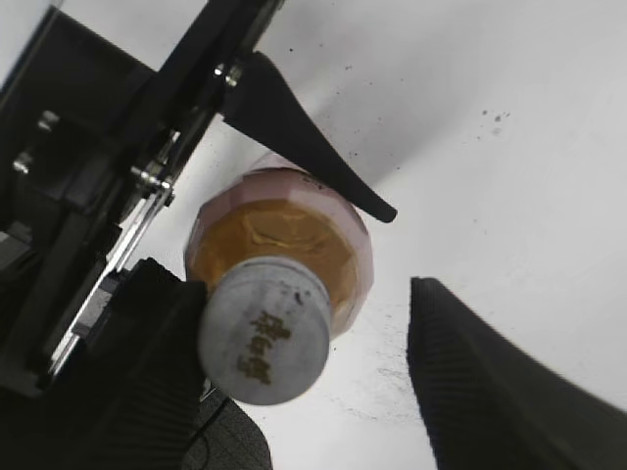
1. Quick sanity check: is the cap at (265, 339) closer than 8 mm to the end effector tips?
No
